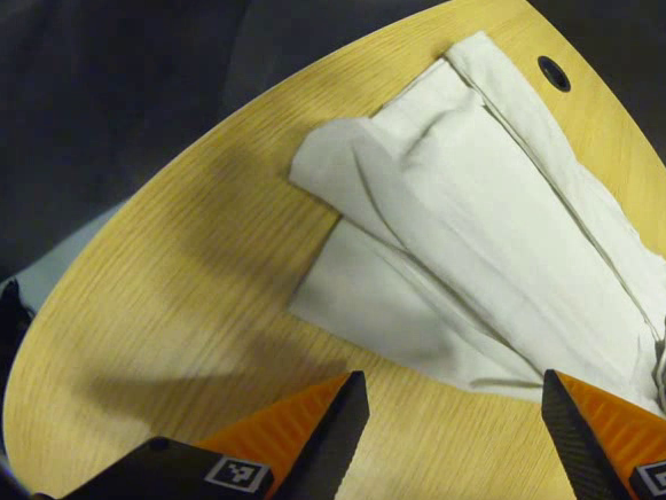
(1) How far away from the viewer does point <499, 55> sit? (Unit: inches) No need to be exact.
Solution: 10 inches
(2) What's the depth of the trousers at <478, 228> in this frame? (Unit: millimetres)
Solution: 217 millimetres
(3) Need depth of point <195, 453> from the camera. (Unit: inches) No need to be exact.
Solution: 3 inches
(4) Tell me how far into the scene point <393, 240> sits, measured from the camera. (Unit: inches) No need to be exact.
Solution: 8 inches
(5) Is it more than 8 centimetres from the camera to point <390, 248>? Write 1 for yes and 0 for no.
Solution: 1
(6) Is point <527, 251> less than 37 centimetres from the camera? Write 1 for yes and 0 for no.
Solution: 1
